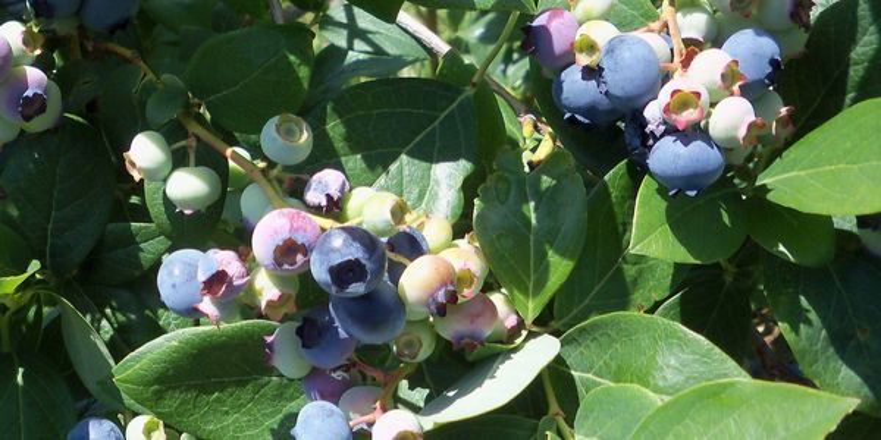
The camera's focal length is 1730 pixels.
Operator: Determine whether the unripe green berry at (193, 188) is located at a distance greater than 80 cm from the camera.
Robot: No
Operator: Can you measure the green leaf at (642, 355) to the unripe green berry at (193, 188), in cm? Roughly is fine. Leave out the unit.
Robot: 10
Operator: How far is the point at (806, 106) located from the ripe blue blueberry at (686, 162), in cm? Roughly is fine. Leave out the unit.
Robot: 5
